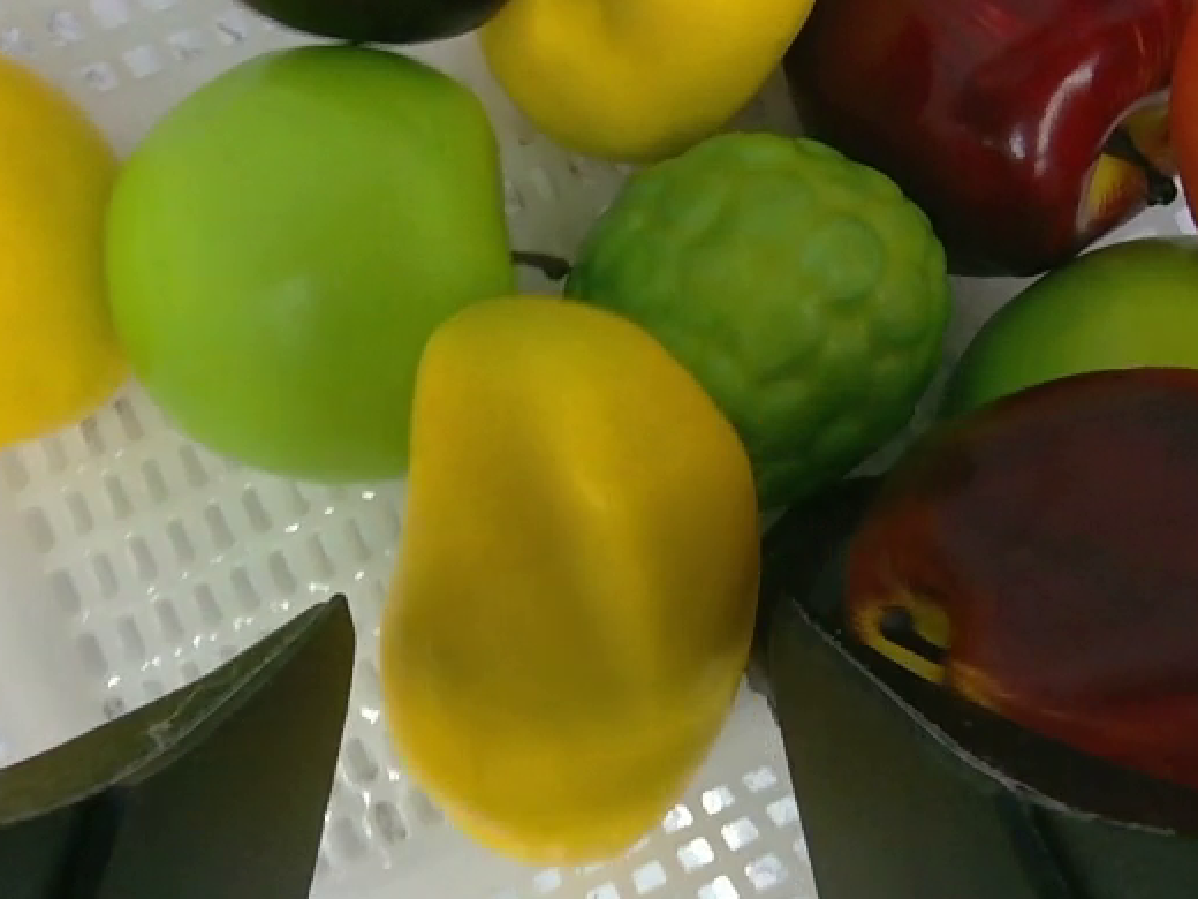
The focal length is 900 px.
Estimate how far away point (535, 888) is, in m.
0.216
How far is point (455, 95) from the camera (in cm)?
15.2
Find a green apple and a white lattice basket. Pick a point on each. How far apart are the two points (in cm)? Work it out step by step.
Green apple: pixel (305, 215), depth ≈ 13.8 cm
White lattice basket: pixel (28, 591), depth ≈ 20.9 cm
Gap in the image plane ≈ 10.8 cm
Depth gap = 20.9 - 13.8 = 7.1 cm
Straight-line distance = √(gap in the image plane² + depth gap²) = √(10.8² + 7.1²) = 12.9 cm
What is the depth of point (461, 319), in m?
0.131
